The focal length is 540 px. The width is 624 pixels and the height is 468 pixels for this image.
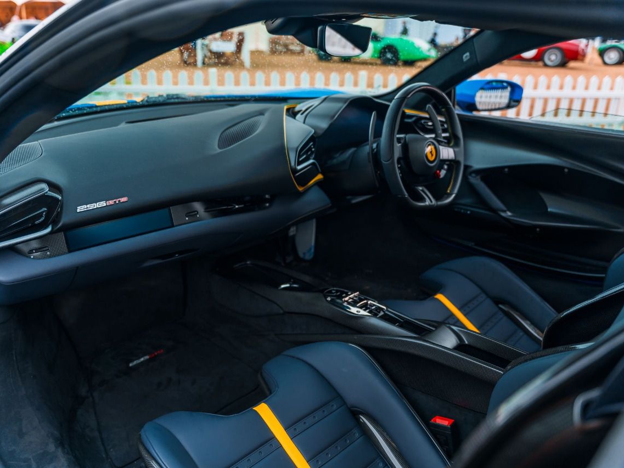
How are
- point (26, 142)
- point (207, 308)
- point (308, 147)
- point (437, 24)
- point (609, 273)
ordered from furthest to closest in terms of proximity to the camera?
point (207, 308), point (308, 147), point (26, 142), point (609, 273), point (437, 24)

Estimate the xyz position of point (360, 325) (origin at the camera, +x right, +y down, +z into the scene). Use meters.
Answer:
(0.17, 0.31, 1.88)

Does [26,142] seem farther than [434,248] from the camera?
No

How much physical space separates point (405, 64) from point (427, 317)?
3416 millimetres

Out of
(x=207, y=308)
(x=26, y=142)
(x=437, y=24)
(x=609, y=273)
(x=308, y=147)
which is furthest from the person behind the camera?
(x=207, y=308)

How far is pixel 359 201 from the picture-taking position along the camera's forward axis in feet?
8.76

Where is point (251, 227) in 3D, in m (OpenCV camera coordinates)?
(-0.24, -0.03, 2.11)

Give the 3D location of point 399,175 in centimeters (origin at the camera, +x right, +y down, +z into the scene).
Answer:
(33, -22, 207)

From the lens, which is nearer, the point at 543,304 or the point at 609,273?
the point at 609,273

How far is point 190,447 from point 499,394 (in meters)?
0.82

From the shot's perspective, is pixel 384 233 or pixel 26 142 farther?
pixel 384 233

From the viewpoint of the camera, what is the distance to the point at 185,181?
1.78 meters

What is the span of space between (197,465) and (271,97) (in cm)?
194

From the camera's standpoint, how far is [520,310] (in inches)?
82.6

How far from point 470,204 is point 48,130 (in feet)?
5.96

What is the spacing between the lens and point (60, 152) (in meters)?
1.63

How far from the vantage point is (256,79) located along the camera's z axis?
4918mm

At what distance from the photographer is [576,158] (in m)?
2.32

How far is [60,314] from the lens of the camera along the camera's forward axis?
2.12 metres

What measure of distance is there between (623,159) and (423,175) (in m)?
0.81

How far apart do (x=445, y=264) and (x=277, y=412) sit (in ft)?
3.65

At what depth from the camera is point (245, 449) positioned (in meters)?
1.34

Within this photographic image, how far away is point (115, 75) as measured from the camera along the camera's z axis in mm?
900
